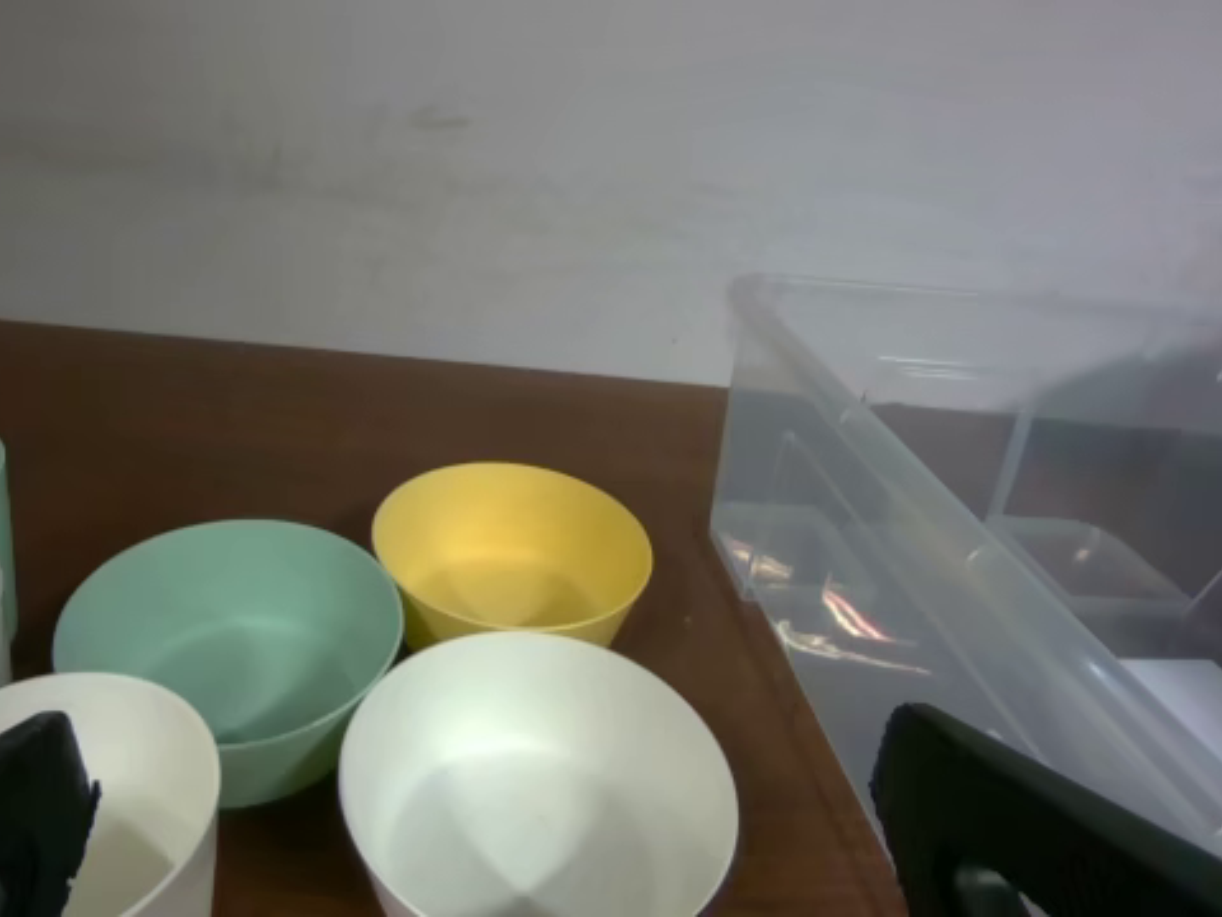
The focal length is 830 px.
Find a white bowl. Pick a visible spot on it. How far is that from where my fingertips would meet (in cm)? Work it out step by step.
Where the fingertips would meet: at (483, 753), depth ≈ 9.5 cm
White bowl: at (543, 793), depth ≈ 28.8 cm
Ahead = object depth − fingertip depth = 28.8 − 9.5 = 19.3 cm
Right of the fingertips ≈ 1.9 cm
Down from the fingertips ≈ 8.2 cm
Distance = √(ahead² + right² + down²) = √(19.3² + 1.9² + 8.2²) = 21.1 cm
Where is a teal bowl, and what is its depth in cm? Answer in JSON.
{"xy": [243, 610], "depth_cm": 34.7}
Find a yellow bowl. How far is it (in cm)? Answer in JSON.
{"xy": [515, 551], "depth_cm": 40.9}
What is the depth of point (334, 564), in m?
0.333
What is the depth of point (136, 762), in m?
0.214
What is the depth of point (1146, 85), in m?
0.524
